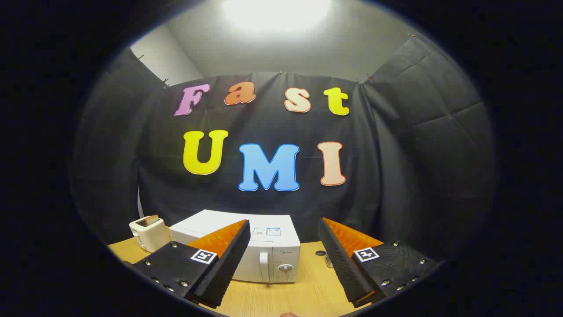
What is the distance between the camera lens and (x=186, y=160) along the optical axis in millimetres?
753

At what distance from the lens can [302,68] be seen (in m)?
1.67

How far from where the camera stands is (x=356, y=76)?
1.65 meters

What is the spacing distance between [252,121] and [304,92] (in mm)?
468

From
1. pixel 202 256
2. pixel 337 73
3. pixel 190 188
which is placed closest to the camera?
pixel 202 256

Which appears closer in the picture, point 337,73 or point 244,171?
point 244,171

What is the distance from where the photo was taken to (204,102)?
0.84 m

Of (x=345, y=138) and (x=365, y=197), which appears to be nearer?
(x=365, y=197)

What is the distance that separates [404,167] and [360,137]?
385 mm

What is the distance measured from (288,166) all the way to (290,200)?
0.23 meters

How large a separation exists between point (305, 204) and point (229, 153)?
1.827 feet

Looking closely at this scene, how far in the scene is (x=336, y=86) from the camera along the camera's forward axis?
98.9 centimetres

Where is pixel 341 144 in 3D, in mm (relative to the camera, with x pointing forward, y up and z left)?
(874, 144, -360)

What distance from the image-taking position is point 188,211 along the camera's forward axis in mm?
695

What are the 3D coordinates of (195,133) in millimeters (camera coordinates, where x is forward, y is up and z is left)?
(794, 232, 588)

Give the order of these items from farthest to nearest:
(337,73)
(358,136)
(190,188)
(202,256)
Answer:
(337,73), (358,136), (190,188), (202,256)

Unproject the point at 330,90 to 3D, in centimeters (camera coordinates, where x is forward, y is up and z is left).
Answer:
(96.6, 66.5, -35.5)

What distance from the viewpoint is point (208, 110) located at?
839 mm

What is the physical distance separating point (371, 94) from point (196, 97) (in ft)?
4.45

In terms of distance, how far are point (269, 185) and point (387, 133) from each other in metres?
0.82

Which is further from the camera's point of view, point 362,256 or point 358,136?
point 358,136

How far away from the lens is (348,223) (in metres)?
0.76

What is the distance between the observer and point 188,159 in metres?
0.76
